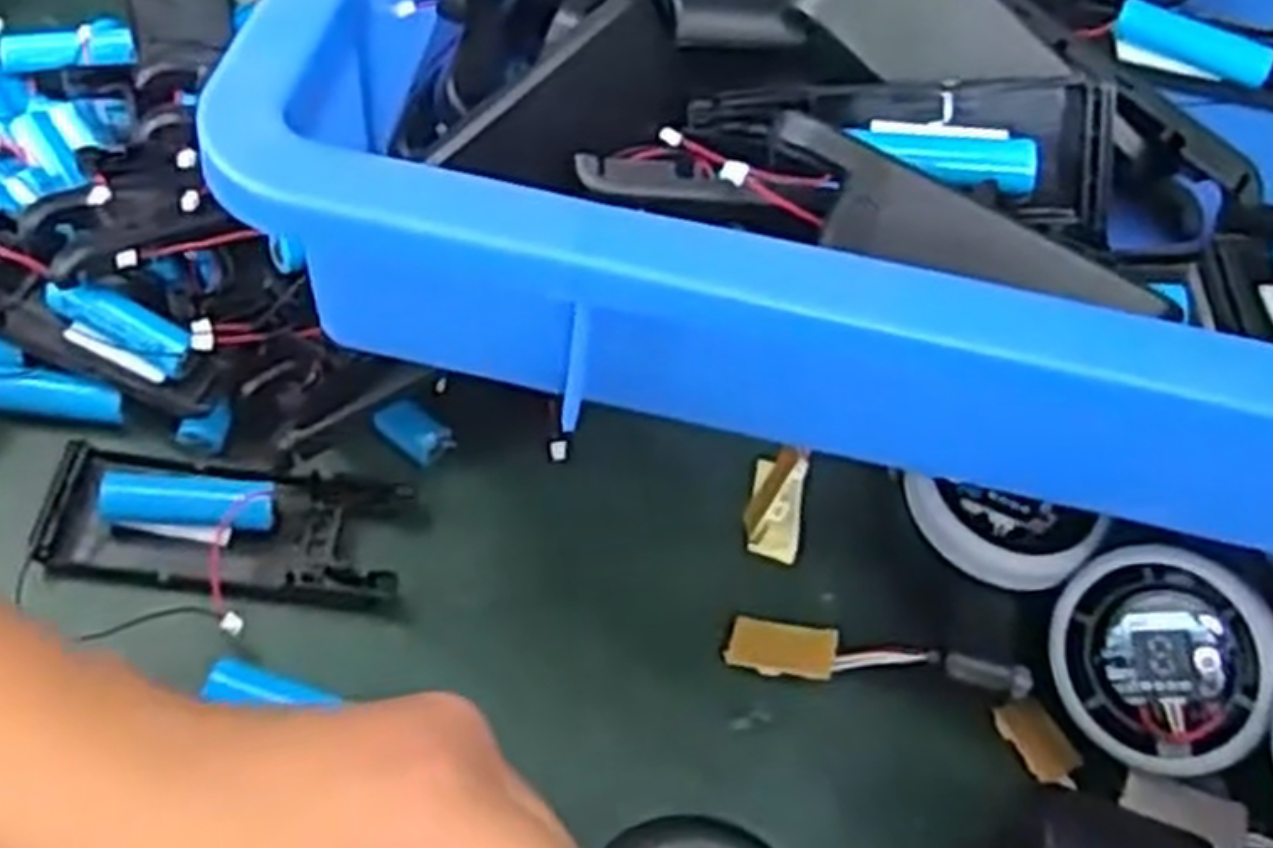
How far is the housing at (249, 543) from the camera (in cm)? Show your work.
Opposite edges: (31, 533), (397, 579)
Actual size ≈ 10.8 cm
Apparent size = √((397 − 31)² + (579 − 533)²) = 369 px
Focal length ≈ 1310 px
Distance from the camera = focal length × actual size ÷ apparent size = 1310 × 10.8 ÷ 369 = 38.3 cm
